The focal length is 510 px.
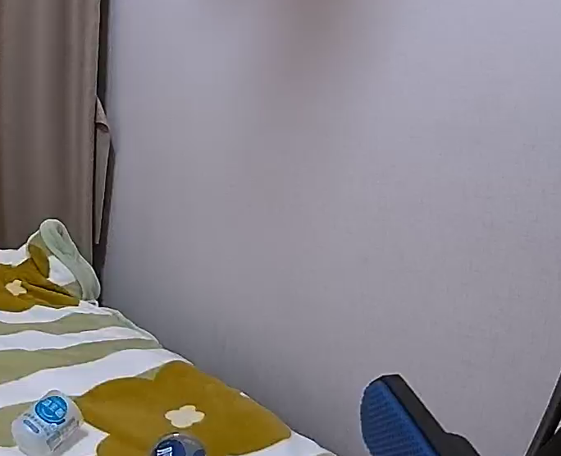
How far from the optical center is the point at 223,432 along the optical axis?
2.046 ft

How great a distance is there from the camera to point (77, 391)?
2.193 feet

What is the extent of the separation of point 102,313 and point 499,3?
87.4cm

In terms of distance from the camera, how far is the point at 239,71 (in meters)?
0.872

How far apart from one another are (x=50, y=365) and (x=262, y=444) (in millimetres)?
365

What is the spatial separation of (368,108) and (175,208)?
53.7cm

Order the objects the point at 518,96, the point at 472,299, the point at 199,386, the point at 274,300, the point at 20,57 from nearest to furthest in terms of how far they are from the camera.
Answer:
the point at 518,96, the point at 472,299, the point at 199,386, the point at 274,300, the point at 20,57

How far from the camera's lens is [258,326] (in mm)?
953

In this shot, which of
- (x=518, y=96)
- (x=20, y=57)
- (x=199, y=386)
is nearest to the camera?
(x=518, y=96)

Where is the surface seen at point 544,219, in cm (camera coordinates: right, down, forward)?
(32.3, -1.0, 55.0)

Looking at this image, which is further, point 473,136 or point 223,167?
point 223,167

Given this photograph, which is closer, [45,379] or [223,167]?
[45,379]

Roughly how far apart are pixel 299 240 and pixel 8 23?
0.874 meters

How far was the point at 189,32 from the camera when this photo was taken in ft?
3.101

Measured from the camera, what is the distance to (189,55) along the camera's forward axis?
95.9cm

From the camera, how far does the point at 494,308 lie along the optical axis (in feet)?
2.016

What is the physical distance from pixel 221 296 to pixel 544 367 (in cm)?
65.0

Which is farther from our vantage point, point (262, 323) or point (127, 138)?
point (127, 138)

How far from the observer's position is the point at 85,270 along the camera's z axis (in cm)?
108.6

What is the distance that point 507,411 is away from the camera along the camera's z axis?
60.9 cm

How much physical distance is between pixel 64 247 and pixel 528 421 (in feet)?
3.165

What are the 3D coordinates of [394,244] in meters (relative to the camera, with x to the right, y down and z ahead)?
(0.166, 0.023, 0.714)

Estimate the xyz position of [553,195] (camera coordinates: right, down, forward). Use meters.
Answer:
(0.331, -0.037, 0.538)
